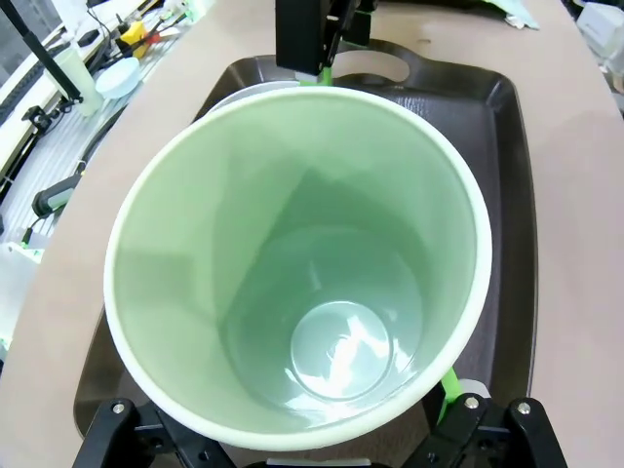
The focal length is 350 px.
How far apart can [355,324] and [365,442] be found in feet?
0.25

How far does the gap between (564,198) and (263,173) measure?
0.25 m

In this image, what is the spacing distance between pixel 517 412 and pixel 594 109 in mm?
366

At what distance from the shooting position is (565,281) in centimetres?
21.1

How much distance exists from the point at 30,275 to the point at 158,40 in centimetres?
64.6

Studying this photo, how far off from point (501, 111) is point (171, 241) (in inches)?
11.57

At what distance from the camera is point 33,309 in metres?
0.28

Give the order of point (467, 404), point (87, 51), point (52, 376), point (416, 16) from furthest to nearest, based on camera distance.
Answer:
point (87, 51)
point (416, 16)
point (52, 376)
point (467, 404)

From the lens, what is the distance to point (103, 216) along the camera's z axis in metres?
0.31

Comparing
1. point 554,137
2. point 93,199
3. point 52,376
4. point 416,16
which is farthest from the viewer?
point 416,16

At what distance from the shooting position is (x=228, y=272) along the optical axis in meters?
0.14

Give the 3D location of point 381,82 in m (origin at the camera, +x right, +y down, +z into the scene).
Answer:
(0.064, -0.158, 0.320)

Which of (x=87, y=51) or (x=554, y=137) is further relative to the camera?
(x=87, y=51)

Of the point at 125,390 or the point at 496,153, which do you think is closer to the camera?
the point at 125,390

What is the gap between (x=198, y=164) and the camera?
0.370 ft

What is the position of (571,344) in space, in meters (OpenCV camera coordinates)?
(0.175, 0.070, 0.191)

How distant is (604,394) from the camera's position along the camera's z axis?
16.9cm

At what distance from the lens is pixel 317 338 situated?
7.24 inches

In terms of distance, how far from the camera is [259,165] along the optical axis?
124 millimetres

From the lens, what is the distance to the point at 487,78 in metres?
0.28

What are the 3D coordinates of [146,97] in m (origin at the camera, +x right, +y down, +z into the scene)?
(-0.218, -0.185, 0.392)

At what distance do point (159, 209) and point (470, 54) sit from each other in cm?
37.9

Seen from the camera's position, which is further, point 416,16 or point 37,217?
point 37,217
